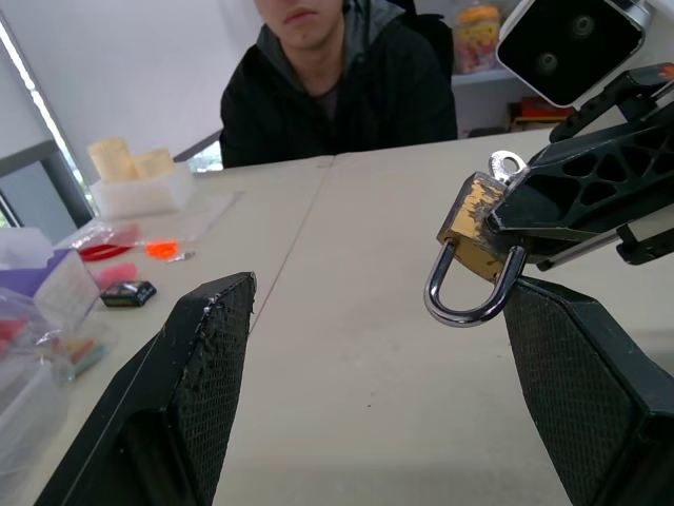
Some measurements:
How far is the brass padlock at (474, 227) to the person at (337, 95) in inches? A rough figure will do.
Estimated: 30 in.

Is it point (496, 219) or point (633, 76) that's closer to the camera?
Point (496, 219) sits closer.

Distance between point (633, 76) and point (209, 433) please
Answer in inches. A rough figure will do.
Just about 6 in.

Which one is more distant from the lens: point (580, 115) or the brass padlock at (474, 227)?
Point (580, 115) sits farther back.

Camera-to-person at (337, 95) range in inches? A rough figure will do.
It's 32 in away.

